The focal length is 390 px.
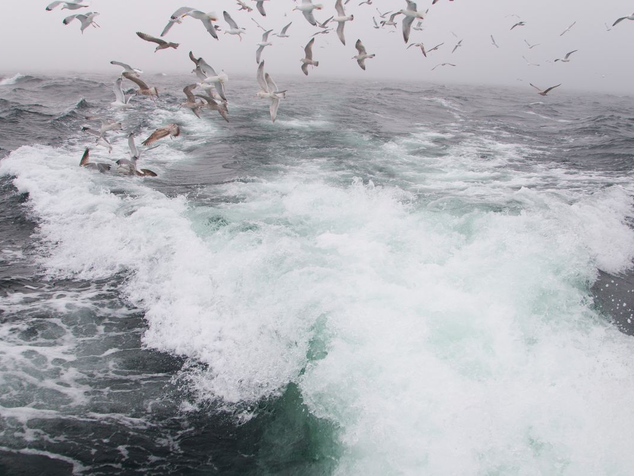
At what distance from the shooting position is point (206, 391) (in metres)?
4.85

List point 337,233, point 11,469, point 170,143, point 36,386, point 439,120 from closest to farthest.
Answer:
point 11,469 → point 36,386 → point 337,233 → point 170,143 → point 439,120

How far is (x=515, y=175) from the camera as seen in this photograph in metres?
12.5

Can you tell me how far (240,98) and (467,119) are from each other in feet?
48.8

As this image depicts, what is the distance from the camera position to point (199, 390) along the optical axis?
15.9ft

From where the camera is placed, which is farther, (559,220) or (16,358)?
(559,220)

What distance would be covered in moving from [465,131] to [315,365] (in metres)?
18.1

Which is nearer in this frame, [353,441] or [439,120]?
[353,441]

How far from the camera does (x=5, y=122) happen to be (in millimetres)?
15646

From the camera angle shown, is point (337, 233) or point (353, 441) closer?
point (353, 441)

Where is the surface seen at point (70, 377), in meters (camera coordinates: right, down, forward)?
(-3.08, 1.74, 4.86)

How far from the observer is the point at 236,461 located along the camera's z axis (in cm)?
413

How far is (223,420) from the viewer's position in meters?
4.53

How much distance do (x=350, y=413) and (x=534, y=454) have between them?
6.44 ft

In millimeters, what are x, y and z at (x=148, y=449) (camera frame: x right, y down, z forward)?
(-1812, 2268, 4166)

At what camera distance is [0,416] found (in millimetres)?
4266

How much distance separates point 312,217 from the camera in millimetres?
8713

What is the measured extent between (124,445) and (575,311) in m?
6.43

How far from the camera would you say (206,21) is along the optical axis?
5.76m

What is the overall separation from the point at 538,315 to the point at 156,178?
9.83 meters

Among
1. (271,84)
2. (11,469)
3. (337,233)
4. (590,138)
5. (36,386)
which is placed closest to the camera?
(11,469)

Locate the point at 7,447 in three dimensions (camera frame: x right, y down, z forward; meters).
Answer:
(-3.18, 2.15, 4.01)

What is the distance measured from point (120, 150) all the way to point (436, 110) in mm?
21039
